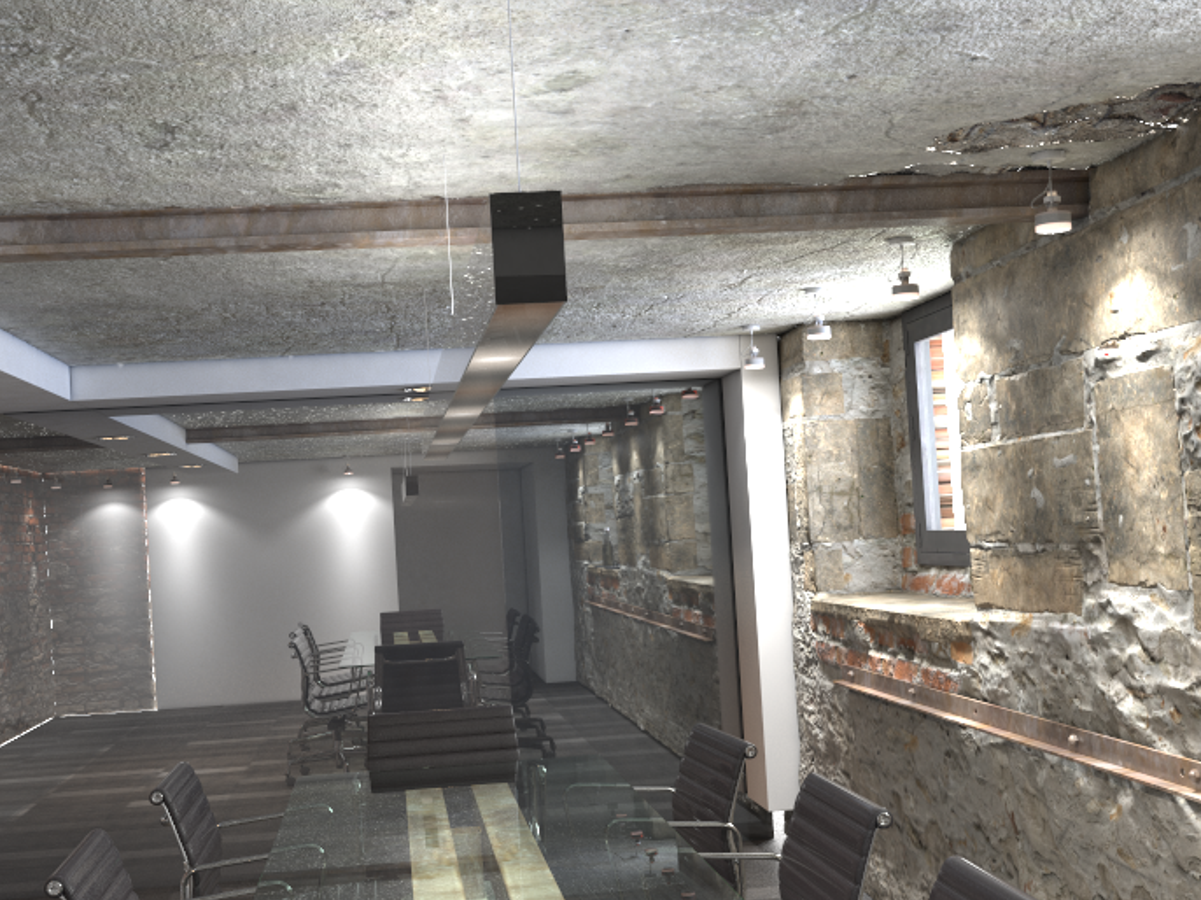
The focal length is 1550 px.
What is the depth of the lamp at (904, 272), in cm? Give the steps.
Edges: (901, 236), (907, 296)
True size: about 16.7 cm
Apparent size = sqrt((907 - 901)^2 + (296 - 236)^2) = 60 px
Depth = focal length * true size / apparent size = 1550 * 16.7 / 60 = 431.4 cm
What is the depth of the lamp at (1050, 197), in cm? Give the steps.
Edges: (1050, 156), (1056, 234)
True size: about 17.1 cm
Apparent size = sqrt((1056 - 1050)^2 + (234 - 156)^2) = 78 px
Depth = focal length * true size / apparent size = 1550 * 17.1 / 78 = 339.8 cm
